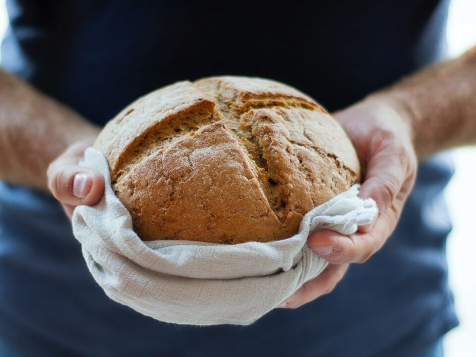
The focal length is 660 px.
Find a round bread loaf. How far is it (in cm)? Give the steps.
Location: (225, 159)
Edge pixels: (108, 161), (356, 155)
Apparent span = sqrt((356 - 108)^2 + (161 - 155)^2) = 248 px
True span ≈ 20.7 cm
Depth = focal length * true span / apparent span = 660 * 20.7 / 248 = 55.1 cm
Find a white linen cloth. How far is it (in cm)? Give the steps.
Location: (204, 264)
Edge pixels: (87, 262), (375, 217)
Apparent span = sqrt((375 - 87)^2 + (262 - 217)^2) = 291 px
True span ≈ 23.1 cm
Depth = focal length * true span / apparent span = 660 * 23.1 / 291 = 52.4 cm
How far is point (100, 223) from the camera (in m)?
0.533
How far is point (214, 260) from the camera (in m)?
0.510
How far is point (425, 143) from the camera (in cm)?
75.4
